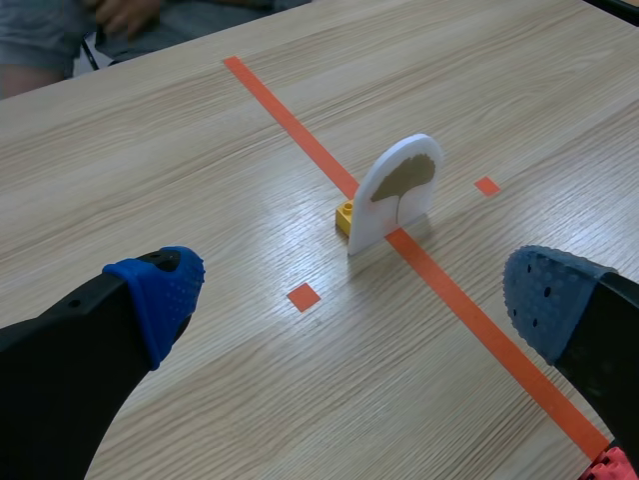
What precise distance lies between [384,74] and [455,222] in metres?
0.23

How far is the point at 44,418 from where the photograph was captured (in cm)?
6.5

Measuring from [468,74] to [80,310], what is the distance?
0.52 m

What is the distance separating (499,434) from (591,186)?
0.27m

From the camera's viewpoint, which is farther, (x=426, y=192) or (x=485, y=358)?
(x=426, y=192)

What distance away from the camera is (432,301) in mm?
318

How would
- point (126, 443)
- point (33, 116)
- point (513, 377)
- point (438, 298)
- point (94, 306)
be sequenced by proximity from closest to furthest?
point (94, 306) → point (126, 443) → point (513, 377) → point (438, 298) → point (33, 116)

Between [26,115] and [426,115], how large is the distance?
1.442 ft

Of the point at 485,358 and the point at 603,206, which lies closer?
the point at 485,358

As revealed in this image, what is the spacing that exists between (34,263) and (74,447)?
320mm

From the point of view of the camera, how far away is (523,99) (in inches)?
18.24

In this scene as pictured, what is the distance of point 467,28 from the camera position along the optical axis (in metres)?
0.54

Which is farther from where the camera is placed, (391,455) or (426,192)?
(426,192)

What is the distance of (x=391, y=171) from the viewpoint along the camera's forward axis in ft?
0.93

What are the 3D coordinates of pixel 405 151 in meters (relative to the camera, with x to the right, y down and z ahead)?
(0.058, -0.068, 0.275)

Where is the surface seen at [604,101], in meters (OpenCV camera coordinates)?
(0.339, -0.177, 0.467)

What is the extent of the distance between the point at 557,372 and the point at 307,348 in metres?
0.19

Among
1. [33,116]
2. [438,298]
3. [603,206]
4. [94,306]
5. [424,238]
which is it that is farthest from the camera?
[33,116]

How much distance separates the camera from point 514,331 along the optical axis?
1.006 ft

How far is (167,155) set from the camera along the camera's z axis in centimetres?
39.5

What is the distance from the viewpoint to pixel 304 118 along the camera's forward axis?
16.89 inches

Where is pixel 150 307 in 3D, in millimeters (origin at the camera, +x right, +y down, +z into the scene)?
(-39, 13, 89)

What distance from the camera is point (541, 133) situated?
0.43m
